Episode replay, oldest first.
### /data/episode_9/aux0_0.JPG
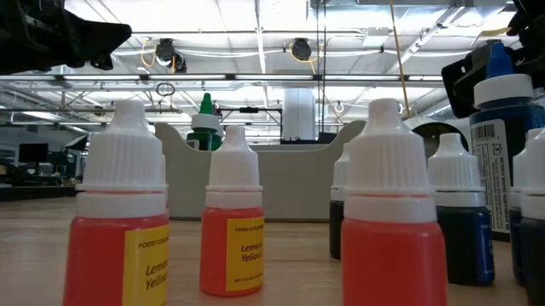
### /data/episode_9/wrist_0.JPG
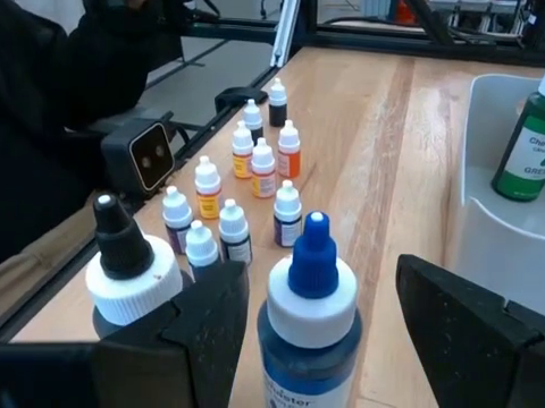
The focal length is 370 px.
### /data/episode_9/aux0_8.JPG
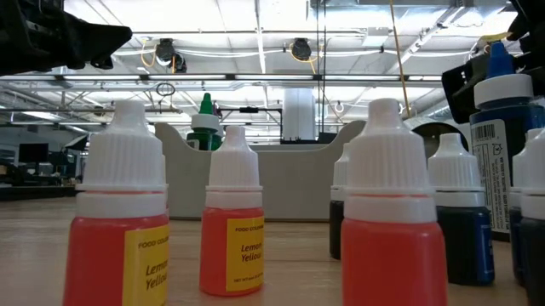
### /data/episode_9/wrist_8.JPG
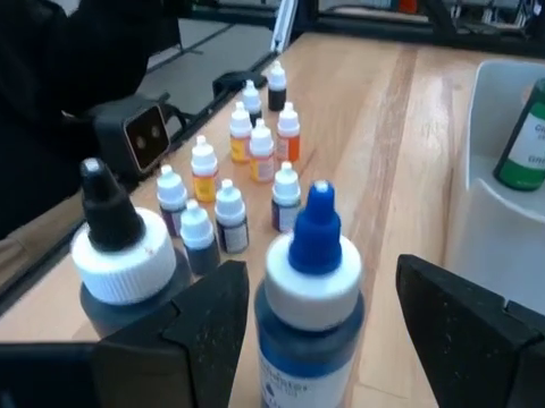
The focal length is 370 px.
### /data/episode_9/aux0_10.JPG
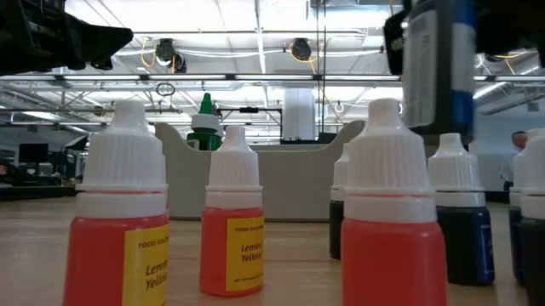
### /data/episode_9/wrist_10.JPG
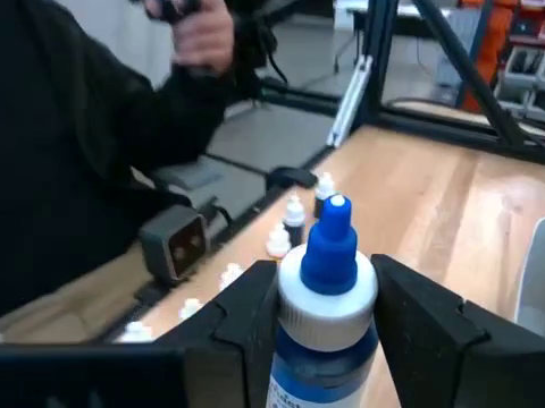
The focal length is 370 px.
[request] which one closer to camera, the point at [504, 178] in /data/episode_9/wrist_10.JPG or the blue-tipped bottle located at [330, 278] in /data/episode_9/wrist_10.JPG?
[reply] the blue-tipped bottle located at [330, 278] in /data/episode_9/wrist_10.JPG
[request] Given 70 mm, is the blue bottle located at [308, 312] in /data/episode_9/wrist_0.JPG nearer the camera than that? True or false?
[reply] false
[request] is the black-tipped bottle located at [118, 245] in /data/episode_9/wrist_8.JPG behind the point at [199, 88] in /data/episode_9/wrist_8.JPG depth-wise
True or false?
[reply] false
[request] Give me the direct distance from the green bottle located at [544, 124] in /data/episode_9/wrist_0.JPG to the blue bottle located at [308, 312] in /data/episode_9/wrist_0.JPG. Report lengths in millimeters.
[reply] 235 mm
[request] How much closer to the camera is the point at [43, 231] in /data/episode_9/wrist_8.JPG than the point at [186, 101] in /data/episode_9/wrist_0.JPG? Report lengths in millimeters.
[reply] 1952 mm
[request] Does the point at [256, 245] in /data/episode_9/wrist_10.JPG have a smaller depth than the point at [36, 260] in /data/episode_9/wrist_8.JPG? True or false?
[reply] false
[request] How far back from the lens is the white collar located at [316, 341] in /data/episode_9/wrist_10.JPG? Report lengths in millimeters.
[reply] 92 mm
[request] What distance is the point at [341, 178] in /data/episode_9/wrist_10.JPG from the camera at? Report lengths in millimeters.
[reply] 452 mm
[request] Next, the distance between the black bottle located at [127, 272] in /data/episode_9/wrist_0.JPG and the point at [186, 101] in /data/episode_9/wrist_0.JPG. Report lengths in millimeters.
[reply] 2504 mm
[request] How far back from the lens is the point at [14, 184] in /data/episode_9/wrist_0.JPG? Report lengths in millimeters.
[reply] 513 mm
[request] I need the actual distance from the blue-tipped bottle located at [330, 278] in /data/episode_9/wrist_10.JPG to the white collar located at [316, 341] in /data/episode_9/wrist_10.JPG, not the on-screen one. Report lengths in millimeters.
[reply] 17 mm
